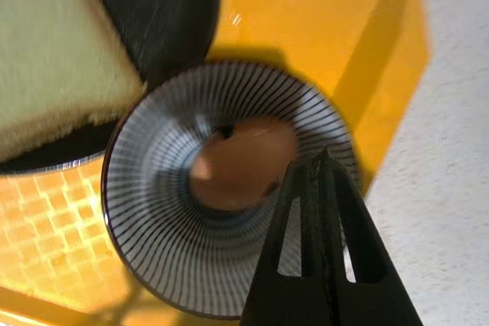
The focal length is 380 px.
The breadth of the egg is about 36 mm.
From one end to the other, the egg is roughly 56 mm.
